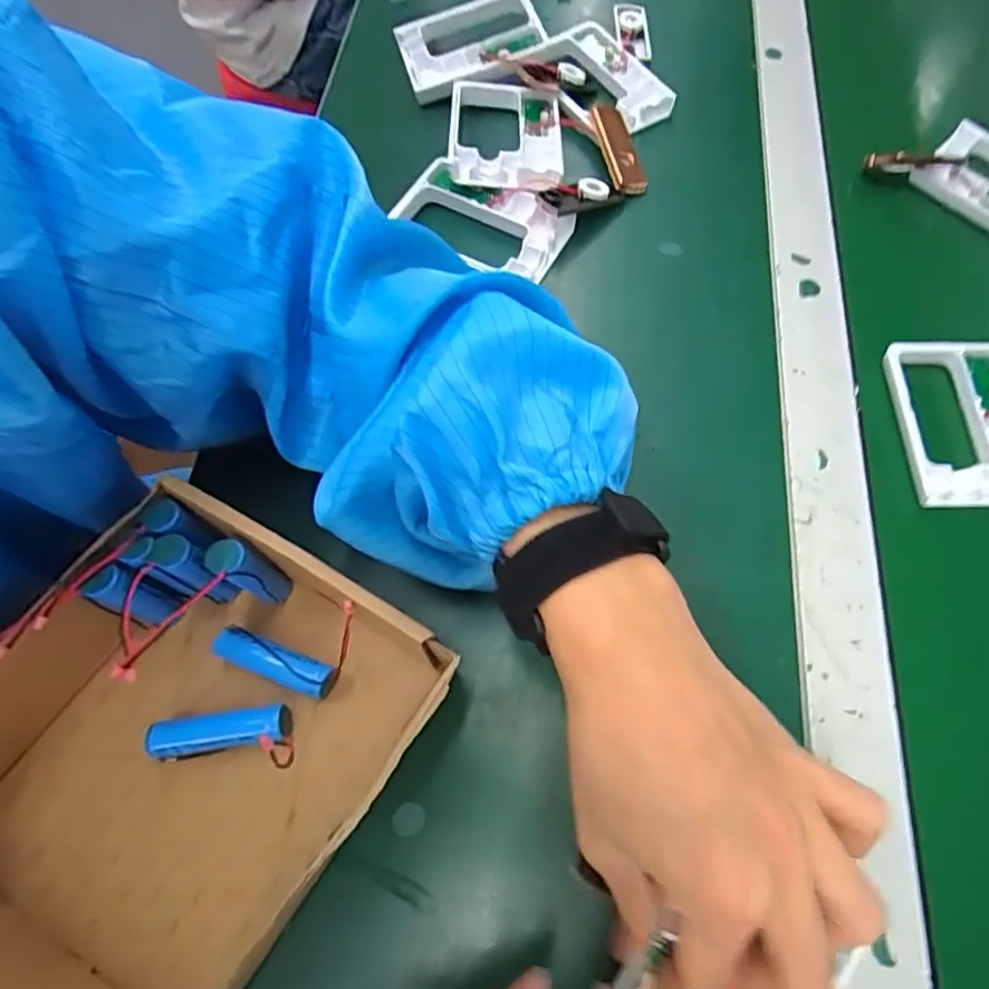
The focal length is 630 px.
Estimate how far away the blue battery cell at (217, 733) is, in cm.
25.4
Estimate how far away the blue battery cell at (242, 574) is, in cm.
26.1
